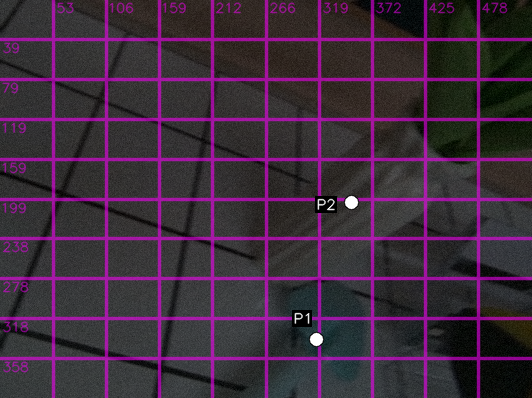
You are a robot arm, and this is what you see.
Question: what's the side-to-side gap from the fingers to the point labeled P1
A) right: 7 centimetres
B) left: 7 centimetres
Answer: A

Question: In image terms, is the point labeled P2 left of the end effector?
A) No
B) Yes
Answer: A

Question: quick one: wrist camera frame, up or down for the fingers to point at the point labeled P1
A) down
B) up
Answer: A

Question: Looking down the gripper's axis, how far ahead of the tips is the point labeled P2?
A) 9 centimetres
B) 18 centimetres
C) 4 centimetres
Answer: B

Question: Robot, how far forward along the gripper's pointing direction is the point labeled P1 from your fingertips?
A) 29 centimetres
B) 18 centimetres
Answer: B

